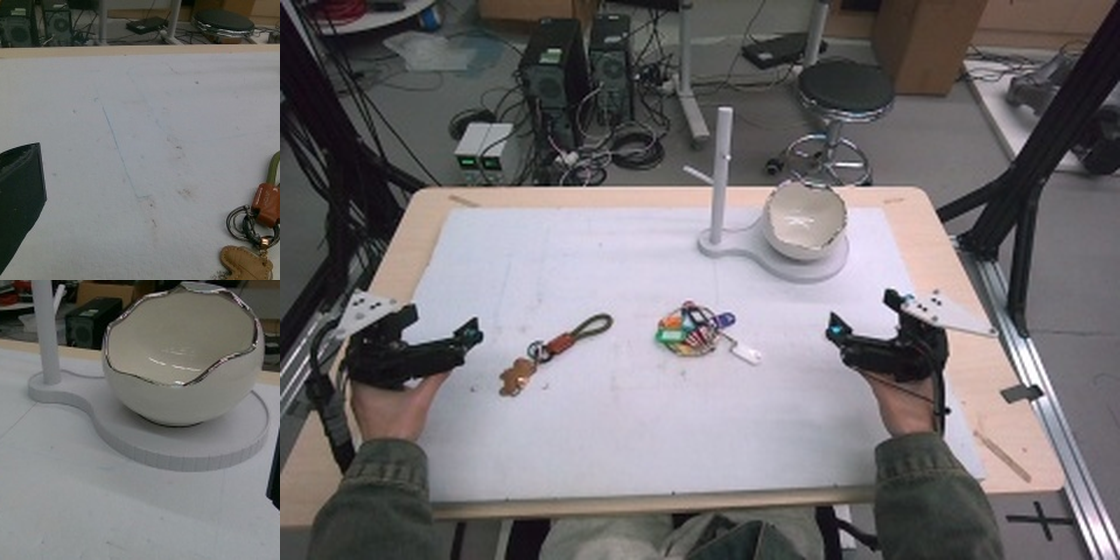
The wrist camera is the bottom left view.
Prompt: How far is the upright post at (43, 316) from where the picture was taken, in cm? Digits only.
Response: 32.3

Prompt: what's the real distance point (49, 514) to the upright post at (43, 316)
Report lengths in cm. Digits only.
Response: 20.3

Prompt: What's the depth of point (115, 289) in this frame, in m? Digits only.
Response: 2.318

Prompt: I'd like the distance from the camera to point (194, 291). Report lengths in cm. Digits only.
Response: 29.4

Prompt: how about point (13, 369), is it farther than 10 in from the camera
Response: Yes

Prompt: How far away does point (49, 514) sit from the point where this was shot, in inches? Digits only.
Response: 8.9

